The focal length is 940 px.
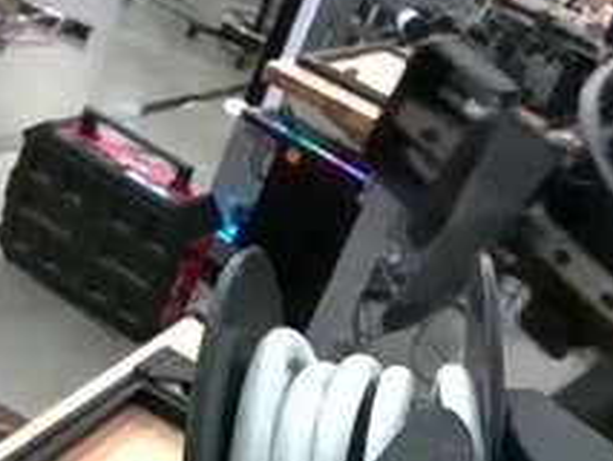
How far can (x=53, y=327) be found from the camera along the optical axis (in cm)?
243.1

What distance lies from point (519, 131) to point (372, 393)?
0.546 feet

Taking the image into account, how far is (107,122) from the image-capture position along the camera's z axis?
258.1cm

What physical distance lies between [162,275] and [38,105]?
1682mm

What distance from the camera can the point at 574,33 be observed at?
10.764 feet

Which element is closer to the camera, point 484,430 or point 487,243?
point 484,430

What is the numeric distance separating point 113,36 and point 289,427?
5122 mm

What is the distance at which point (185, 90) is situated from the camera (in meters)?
4.723

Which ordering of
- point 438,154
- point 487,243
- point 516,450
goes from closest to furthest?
point 516,450, point 487,243, point 438,154

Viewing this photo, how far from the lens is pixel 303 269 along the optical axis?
274.7 cm

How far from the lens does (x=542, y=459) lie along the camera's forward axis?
8.1cm

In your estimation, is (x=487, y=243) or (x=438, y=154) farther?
(x=438, y=154)

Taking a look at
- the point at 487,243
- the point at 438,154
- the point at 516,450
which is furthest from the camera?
the point at 438,154

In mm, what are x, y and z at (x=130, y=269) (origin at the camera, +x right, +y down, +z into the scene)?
(-444, 102, 2439)

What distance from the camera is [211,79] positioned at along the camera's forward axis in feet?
16.558

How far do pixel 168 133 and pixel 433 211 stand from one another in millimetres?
3865

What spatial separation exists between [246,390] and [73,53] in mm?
4602

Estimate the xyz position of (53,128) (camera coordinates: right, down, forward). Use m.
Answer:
(-0.649, -0.262, 2.493)

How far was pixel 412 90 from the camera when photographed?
0.314 m

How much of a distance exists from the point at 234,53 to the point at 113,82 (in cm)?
135.4

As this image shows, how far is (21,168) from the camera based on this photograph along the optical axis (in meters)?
2.540

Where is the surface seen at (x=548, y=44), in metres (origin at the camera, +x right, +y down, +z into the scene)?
(0.862, -0.658, 3.272)
